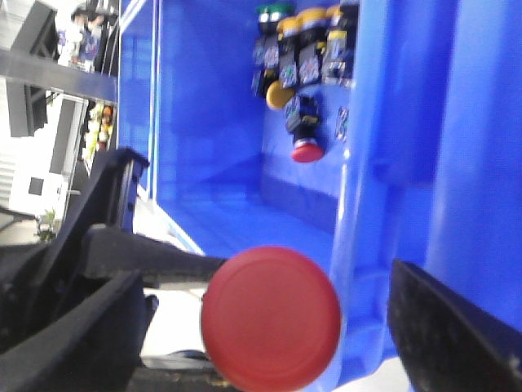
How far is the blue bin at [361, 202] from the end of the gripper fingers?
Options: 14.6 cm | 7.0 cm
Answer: 7.0 cm
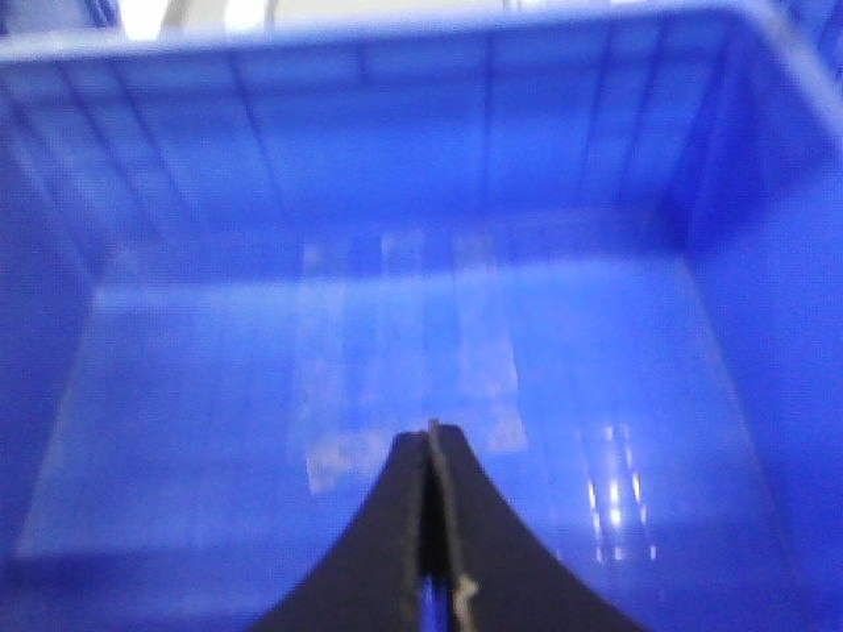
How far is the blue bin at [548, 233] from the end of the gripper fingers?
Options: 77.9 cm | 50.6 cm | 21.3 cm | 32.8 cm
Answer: 32.8 cm
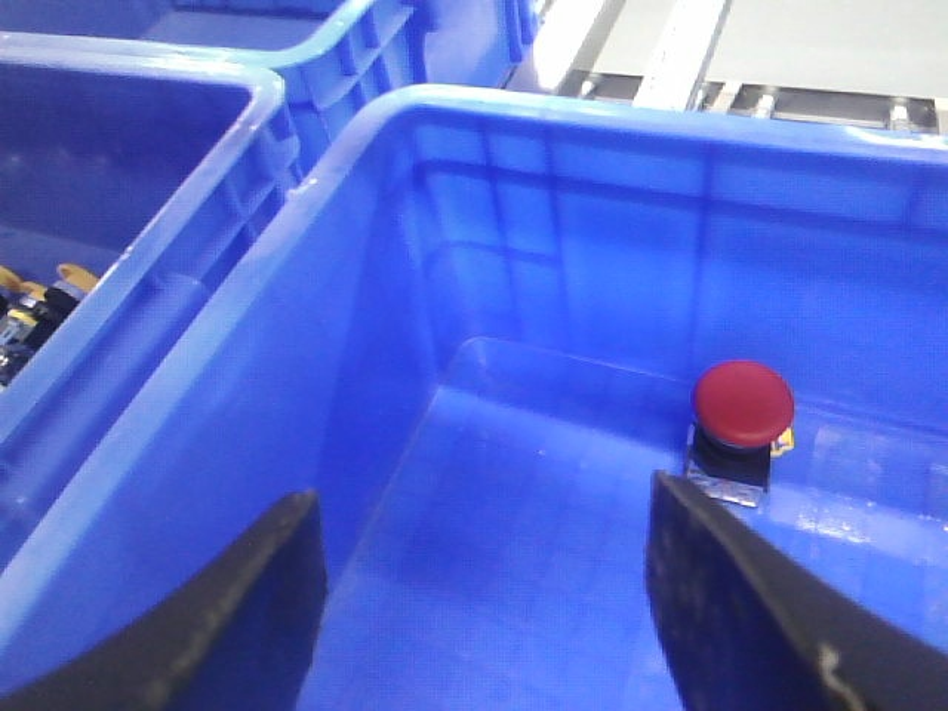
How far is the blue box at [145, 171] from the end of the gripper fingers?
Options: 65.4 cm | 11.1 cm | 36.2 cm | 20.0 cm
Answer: 36.2 cm
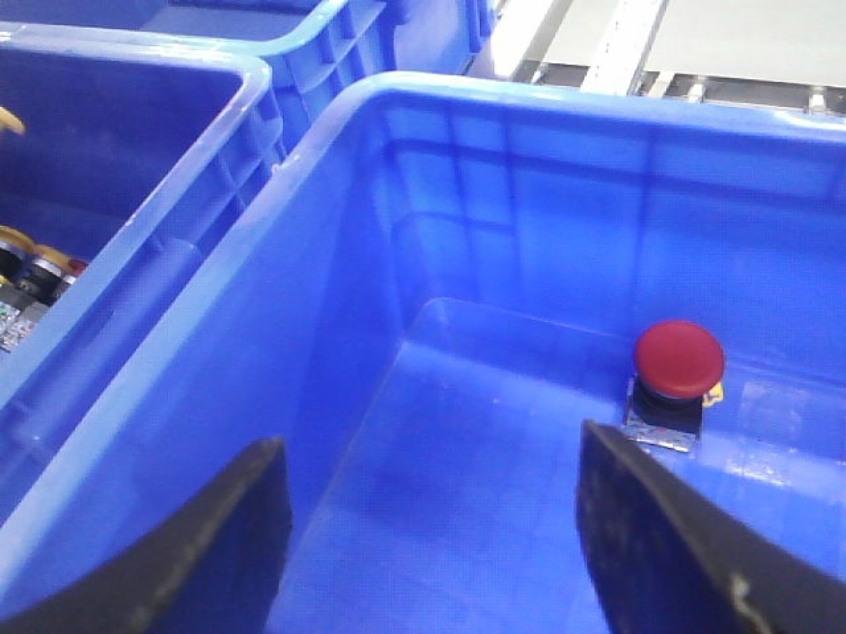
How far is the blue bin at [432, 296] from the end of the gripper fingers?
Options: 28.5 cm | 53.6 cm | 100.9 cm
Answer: 28.5 cm
